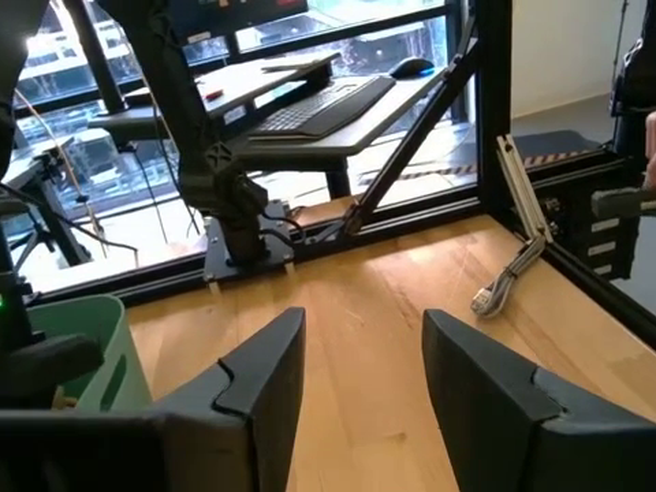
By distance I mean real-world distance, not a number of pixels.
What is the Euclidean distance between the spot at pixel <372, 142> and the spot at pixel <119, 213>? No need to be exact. 268 cm.
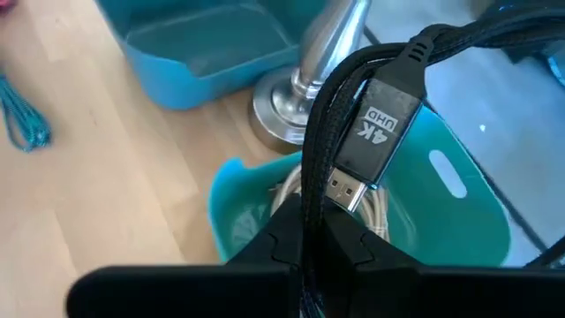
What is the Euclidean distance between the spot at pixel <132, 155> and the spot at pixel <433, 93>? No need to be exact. 186 cm.
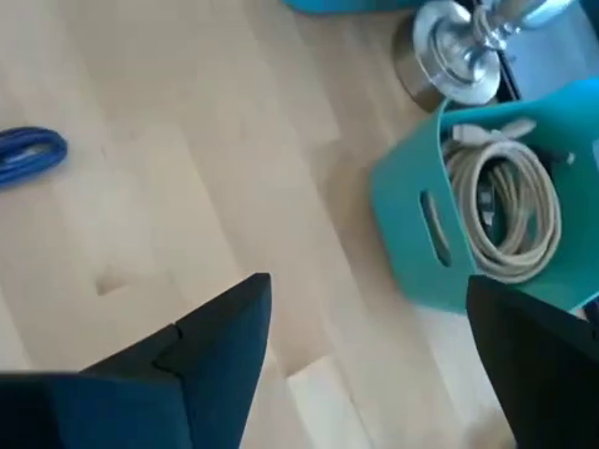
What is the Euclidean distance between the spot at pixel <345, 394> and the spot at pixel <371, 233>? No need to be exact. 14 cm.
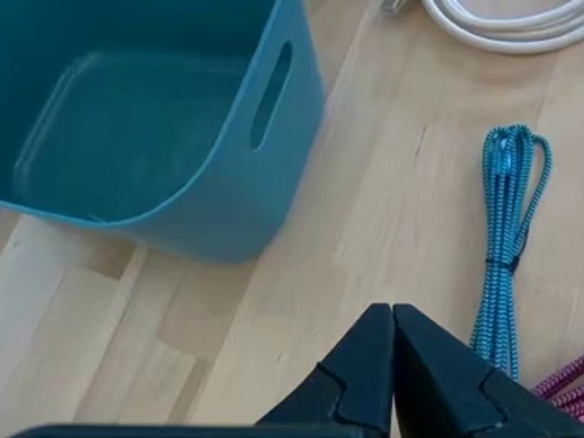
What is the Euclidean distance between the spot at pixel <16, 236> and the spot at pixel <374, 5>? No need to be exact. 33 cm.
